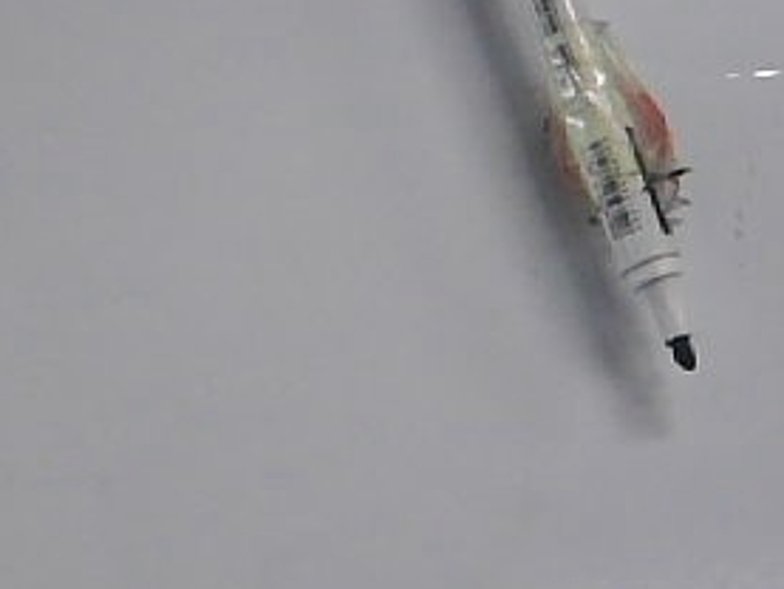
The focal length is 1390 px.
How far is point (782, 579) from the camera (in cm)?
32.0
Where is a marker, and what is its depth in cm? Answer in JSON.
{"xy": [618, 143], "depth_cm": 32.3}
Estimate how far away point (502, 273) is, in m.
0.340
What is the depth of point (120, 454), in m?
0.325
